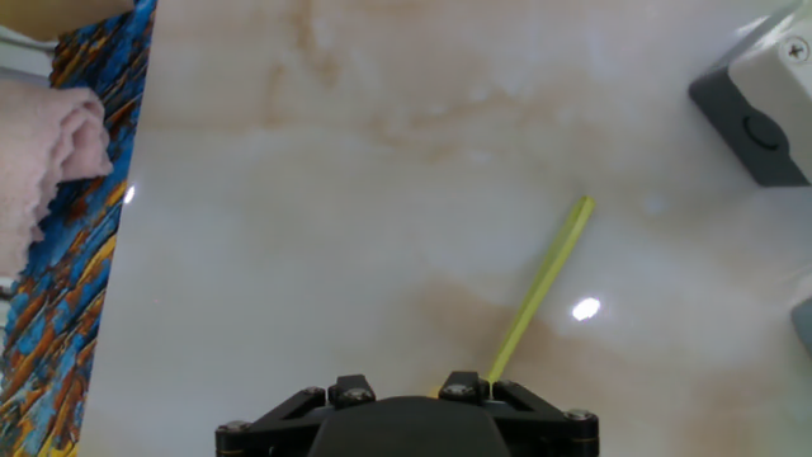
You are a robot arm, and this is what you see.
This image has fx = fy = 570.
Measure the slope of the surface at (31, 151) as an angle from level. about 9 deg
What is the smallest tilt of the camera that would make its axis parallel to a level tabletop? about 89 deg
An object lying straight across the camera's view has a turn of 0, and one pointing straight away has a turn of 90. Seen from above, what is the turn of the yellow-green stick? about 61 deg
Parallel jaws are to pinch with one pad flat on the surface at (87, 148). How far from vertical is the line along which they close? about 45 deg
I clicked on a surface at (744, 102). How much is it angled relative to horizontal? about 89 deg
